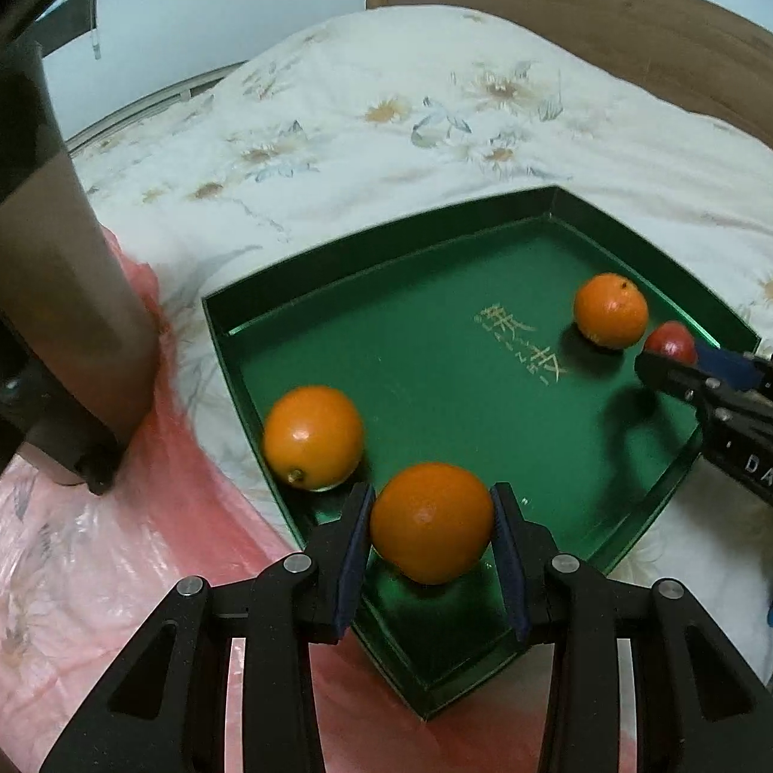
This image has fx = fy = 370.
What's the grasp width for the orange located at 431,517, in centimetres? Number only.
3.5
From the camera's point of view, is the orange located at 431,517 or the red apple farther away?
red apple
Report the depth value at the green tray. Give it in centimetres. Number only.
20.9
